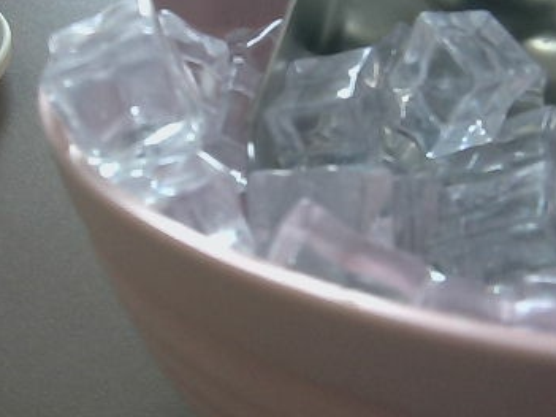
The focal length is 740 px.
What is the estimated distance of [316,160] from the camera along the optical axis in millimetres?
186

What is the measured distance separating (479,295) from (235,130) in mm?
80

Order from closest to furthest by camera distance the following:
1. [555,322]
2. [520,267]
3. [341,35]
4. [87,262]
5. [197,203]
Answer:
[555,322], [197,203], [520,267], [341,35], [87,262]

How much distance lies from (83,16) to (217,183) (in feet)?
0.64

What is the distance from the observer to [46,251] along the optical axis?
233 millimetres

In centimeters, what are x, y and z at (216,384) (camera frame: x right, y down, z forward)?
(-1.0, 2.9, 12.1)

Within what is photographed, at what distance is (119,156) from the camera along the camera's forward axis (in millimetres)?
144

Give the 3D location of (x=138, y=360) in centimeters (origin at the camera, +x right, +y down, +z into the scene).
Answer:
(-4.0, 4.4, 21.3)

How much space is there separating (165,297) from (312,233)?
0.092 feet

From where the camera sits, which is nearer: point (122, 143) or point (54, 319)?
point (122, 143)

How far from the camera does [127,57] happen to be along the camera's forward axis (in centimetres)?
15.4

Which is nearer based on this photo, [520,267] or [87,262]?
[520,267]

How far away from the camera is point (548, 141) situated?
183 millimetres

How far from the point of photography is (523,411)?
9.1 centimetres

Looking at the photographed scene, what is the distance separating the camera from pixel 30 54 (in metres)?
0.29

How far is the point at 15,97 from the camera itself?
27.5cm

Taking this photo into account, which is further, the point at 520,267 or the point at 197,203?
the point at 520,267

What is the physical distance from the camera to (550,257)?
172 millimetres

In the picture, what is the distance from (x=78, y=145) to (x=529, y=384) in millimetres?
84

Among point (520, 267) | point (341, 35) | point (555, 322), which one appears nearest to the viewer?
point (555, 322)

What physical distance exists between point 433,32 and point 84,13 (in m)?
0.18

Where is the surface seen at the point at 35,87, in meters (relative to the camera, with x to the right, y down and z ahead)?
(-0.094, -0.047, 0.280)

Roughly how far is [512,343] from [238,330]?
1.47 inches
